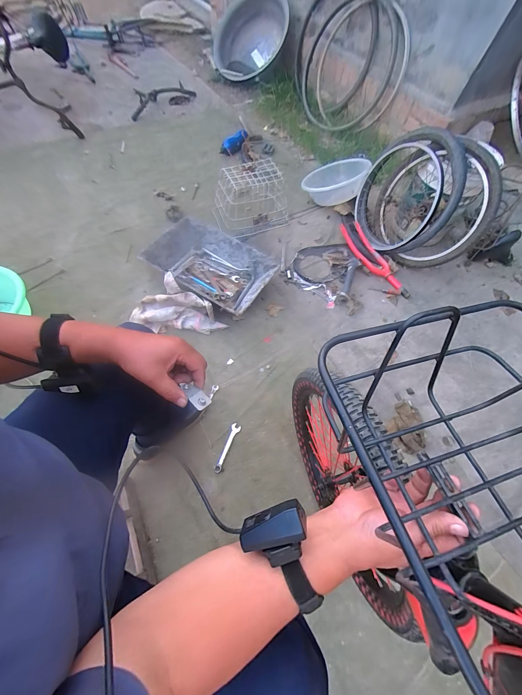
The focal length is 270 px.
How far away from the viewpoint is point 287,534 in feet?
0.883

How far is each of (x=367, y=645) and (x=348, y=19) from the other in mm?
2398

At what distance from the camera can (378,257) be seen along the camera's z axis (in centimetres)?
124.9

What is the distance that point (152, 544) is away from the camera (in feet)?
2.321

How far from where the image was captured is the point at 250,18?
1.645 metres

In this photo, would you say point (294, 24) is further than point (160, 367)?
Yes

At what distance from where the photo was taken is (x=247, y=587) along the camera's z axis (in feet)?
0.875

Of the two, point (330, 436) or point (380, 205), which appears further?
point (380, 205)

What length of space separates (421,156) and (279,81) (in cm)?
121.9

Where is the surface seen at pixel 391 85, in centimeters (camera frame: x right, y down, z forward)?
(66.9, -135.0, 138.3)

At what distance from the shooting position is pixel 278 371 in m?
0.979

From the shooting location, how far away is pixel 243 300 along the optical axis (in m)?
1.034

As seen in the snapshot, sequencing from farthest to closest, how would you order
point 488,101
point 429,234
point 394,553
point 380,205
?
point 488,101, point 380,205, point 429,234, point 394,553

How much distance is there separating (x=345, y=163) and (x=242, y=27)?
1267 millimetres

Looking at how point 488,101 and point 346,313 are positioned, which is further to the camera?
point 488,101

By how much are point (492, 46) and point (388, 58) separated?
1.451 ft

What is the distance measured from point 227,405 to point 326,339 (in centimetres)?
46.2

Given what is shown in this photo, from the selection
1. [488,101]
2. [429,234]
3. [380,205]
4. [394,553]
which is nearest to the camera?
[394,553]

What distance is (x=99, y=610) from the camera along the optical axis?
25.2cm

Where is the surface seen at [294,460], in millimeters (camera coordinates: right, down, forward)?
(106, 354, 844)

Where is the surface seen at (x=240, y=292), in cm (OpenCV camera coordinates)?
(-8.3, -22.6, 109.7)

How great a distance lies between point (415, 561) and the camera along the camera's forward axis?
6.22 inches

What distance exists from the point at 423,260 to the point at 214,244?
919 mm
